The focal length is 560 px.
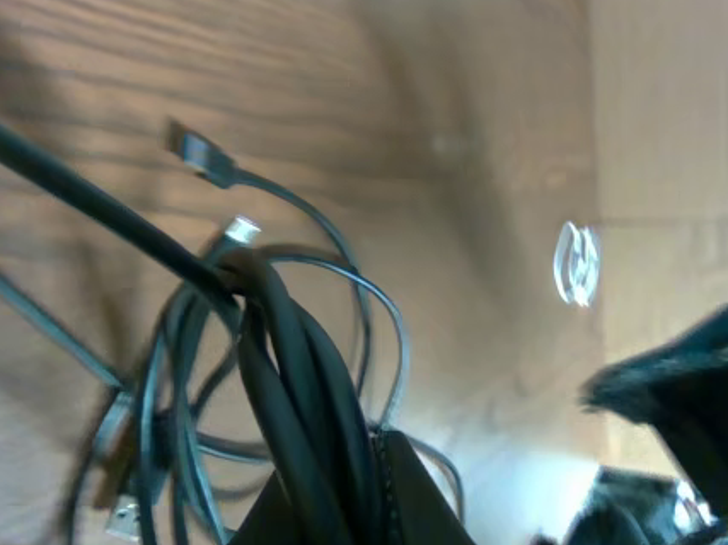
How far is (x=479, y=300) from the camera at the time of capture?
49.0 centimetres

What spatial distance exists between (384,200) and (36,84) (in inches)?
8.52

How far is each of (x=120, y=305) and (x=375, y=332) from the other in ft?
0.58

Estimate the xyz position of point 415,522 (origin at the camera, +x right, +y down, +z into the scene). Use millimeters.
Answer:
(6, 29, 65)

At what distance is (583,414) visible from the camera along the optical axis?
81.0cm

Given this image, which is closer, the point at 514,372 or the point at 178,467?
the point at 178,467

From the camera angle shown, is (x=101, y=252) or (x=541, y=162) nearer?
(x=101, y=252)

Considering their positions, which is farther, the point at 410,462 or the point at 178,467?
the point at 178,467

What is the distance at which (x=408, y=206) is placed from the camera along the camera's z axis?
0.38 m

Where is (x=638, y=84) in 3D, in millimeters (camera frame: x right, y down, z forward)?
(396, -272, 801)

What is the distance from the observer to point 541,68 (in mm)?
636

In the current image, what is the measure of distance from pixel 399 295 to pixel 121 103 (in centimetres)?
22.0

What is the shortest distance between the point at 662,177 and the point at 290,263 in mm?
715

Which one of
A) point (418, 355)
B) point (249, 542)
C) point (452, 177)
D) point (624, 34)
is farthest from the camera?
point (624, 34)

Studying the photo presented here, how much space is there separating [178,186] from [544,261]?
512 millimetres

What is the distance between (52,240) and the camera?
18.3cm

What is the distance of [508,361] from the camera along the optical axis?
1.795 ft

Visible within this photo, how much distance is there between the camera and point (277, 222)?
10.81 inches

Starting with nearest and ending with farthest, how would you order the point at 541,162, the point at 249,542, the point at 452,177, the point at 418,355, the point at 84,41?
the point at 249,542
the point at 84,41
the point at 418,355
the point at 452,177
the point at 541,162

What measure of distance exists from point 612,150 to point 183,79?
0.76 m

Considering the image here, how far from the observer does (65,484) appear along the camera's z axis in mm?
188

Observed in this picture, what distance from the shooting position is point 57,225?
18.5 cm

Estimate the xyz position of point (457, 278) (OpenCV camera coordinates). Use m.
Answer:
(0.075, 0.005, 0.449)
